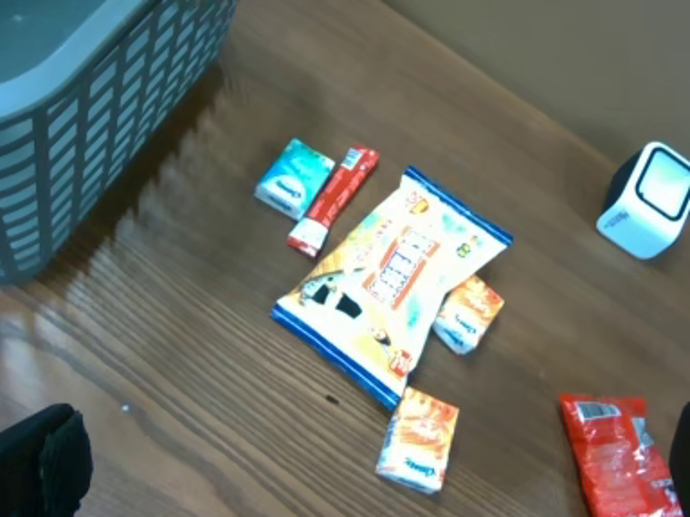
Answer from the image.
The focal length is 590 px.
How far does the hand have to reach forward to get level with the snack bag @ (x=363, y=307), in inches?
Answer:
About 15.0 in.
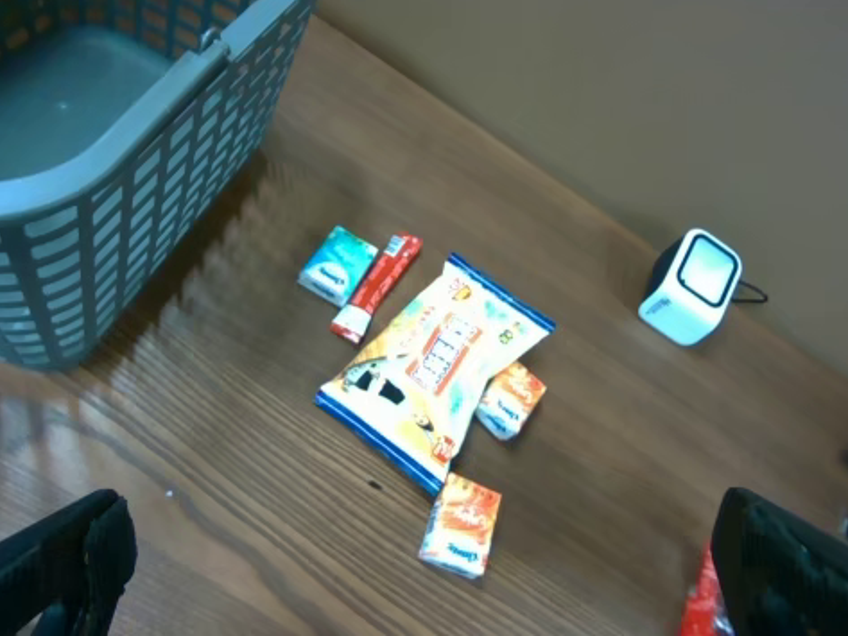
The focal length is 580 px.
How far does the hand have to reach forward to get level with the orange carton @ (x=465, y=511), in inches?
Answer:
About 12.0 in.
